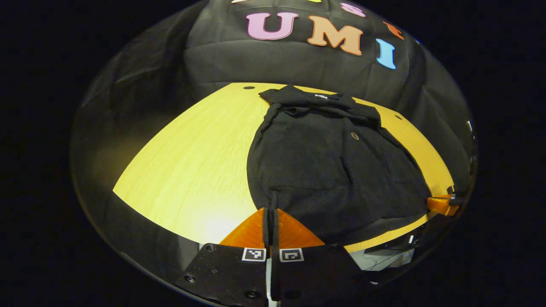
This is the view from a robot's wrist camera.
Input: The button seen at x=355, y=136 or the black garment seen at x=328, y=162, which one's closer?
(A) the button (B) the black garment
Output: (B)
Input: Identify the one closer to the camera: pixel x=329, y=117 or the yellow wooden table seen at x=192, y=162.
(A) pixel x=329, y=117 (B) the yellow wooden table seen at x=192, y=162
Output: (B)
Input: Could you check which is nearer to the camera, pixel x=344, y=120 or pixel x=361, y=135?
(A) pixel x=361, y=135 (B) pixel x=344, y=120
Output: (A)
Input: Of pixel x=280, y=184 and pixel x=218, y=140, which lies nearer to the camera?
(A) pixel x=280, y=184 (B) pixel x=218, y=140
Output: (A)
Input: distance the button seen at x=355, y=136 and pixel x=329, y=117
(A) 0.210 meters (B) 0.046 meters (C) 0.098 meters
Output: (C)
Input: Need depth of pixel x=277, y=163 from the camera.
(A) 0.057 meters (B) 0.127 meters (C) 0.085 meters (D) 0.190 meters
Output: (D)
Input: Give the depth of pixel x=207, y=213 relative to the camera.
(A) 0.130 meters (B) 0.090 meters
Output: (A)
